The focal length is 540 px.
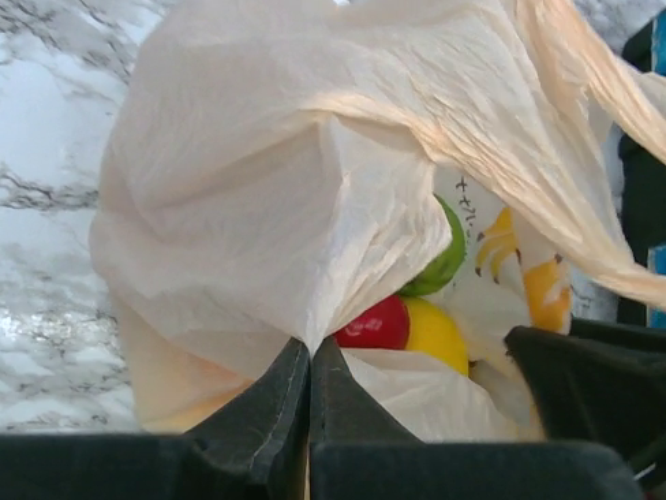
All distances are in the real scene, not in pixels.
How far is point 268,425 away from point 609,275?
154 mm

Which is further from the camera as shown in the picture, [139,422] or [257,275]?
[139,422]

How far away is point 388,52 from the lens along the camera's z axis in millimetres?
187

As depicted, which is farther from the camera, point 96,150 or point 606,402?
point 96,150

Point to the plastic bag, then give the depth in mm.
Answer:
(266, 191), 184 mm

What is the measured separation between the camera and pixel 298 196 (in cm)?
17.5

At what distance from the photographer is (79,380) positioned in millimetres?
297

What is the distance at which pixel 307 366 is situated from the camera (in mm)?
118

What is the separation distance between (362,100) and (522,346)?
0.455 ft

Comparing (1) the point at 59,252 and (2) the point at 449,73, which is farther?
(1) the point at 59,252

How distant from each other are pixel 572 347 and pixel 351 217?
0.120 meters

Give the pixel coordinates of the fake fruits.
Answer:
[422,332]

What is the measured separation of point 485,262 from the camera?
0.272 meters

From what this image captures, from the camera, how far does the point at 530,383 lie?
0.242 metres

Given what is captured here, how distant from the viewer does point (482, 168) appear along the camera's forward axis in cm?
18.9

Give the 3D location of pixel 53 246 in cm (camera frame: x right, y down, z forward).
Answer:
(-16.4, -0.2, 31.3)

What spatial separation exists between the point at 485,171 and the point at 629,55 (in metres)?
0.440

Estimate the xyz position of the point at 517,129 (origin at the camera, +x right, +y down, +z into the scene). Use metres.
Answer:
(0.065, -0.043, 0.190)

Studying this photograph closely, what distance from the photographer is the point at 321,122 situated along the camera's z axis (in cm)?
17.5
